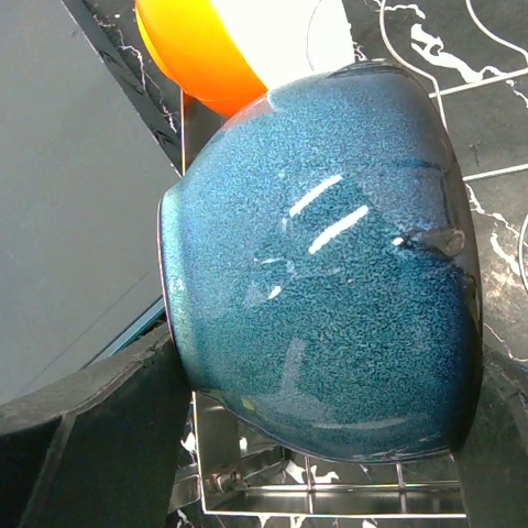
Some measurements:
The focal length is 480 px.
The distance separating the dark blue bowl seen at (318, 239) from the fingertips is 5.8 cm.
